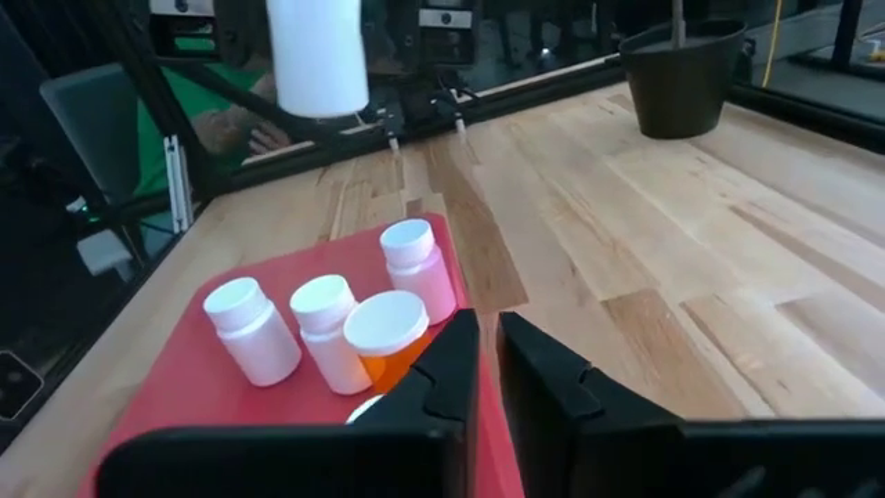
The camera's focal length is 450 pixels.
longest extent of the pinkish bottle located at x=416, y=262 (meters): 0.077
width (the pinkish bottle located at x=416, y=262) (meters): 0.038
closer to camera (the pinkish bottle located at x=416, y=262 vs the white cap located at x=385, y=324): white cap
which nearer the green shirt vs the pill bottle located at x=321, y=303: pill bottle
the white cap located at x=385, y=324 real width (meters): 0.043
